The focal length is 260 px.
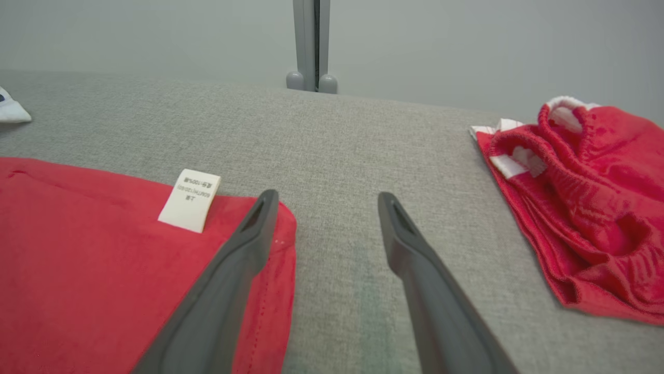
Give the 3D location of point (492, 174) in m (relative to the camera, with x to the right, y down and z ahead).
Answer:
(0.118, -0.006, 0.183)

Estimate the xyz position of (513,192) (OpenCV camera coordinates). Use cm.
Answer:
(12.0, 0.7, 16.4)

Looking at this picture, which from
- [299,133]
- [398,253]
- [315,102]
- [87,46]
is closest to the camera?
[398,253]

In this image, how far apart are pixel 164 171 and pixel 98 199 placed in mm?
38

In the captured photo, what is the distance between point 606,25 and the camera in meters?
0.379

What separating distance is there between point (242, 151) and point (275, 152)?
0.024m

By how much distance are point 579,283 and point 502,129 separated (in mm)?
131

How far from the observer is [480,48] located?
444mm

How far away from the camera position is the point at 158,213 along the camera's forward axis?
134mm

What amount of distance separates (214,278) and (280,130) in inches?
6.21

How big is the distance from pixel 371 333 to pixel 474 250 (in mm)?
75

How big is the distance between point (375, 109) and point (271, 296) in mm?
193

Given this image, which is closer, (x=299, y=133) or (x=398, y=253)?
(x=398, y=253)

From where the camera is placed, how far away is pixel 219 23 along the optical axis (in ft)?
1.594

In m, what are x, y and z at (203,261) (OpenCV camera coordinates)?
(-0.062, 0.038, 0.121)

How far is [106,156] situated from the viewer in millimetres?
176

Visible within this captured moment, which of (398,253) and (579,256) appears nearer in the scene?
(398,253)

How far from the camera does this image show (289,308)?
0.368 feet

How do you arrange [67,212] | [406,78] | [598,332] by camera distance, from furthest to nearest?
1. [406,78]
2. [67,212]
3. [598,332]

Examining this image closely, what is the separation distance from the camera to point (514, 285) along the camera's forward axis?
0.127 metres

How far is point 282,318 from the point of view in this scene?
4.29 inches

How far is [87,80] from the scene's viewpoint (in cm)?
26.8

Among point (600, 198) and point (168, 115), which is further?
point (168, 115)
